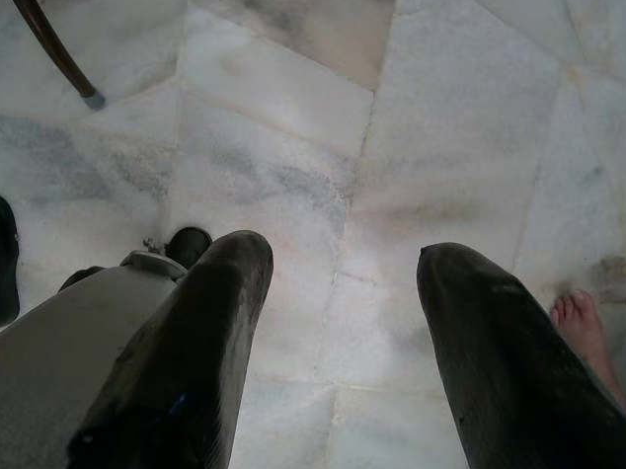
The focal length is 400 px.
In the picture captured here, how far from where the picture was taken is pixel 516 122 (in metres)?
0.69

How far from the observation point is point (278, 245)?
25.30 inches

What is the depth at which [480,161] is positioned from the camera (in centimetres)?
68.4

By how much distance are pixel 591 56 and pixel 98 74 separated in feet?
2.70

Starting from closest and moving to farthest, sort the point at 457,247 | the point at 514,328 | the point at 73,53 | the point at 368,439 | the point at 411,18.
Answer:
the point at 514,328 → the point at 457,247 → the point at 73,53 → the point at 411,18 → the point at 368,439

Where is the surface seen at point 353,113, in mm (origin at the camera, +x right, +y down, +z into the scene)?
(66, -195, 641)

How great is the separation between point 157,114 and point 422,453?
0.73 meters

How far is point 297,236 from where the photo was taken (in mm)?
646

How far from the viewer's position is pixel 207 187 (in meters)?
0.61

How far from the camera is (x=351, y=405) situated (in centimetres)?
69.2

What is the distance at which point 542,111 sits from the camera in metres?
0.70

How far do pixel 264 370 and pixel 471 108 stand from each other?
0.56m

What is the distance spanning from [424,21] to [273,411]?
2.268 feet

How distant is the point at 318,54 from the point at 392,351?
507mm

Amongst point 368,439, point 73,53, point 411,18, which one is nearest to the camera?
point 73,53

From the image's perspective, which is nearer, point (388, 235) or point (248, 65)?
point (248, 65)

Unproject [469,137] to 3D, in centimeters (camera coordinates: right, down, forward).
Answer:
(26.6, -16.5, 67.7)

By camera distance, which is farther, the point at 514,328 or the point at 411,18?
the point at 411,18

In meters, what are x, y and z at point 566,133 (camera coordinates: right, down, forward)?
(0.452, -0.180, 0.708)

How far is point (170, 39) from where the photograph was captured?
0.59m

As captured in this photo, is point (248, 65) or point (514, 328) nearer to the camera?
point (514, 328)

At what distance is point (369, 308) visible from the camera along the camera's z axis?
2.228 ft

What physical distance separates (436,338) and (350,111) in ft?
1.95
